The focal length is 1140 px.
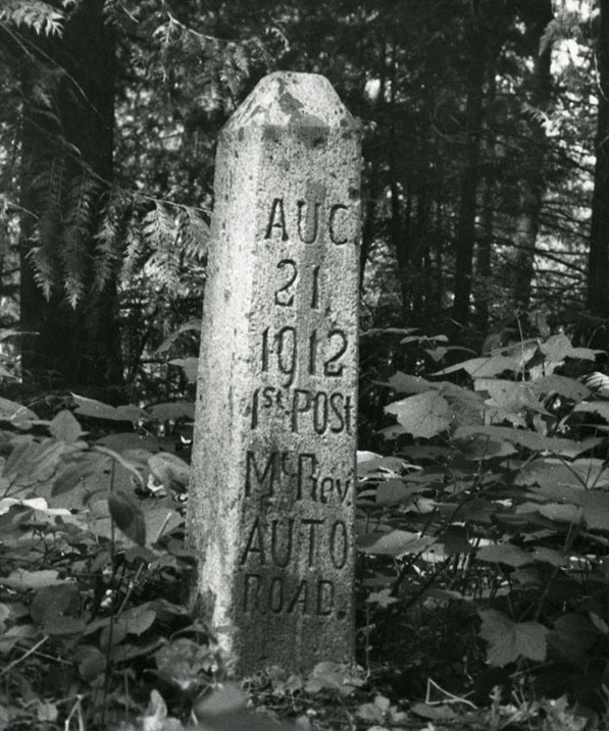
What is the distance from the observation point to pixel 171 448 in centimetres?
435

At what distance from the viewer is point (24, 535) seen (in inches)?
162

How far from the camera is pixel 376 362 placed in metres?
8.99

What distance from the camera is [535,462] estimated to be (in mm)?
4029

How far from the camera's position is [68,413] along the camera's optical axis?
144 inches

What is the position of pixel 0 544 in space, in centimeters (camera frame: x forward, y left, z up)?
(380, 101, -60)

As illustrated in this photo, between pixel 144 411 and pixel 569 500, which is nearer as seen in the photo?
pixel 569 500

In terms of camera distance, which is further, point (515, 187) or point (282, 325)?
point (515, 187)

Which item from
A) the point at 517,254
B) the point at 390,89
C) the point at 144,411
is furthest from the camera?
the point at 517,254

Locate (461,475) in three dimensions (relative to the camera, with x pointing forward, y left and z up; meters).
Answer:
(4.12, -0.57, -0.40)

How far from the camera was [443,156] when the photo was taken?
32.6 feet

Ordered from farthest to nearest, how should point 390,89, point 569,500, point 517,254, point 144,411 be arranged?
point 517,254 > point 390,89 > point 144,411 > point 569,500

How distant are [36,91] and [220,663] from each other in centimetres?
472

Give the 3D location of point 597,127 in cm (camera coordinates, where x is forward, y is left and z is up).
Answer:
(998, -256, 208)

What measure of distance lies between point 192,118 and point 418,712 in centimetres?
646

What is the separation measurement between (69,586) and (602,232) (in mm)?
7352

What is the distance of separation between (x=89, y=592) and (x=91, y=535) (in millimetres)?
210

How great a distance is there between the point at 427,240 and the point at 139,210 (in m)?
3.46

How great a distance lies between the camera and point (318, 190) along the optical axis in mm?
3785

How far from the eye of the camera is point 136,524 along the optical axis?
314 centimetres

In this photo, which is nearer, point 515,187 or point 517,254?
point 515,187

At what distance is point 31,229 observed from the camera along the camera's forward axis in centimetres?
757

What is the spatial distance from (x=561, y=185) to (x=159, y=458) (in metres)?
9.29
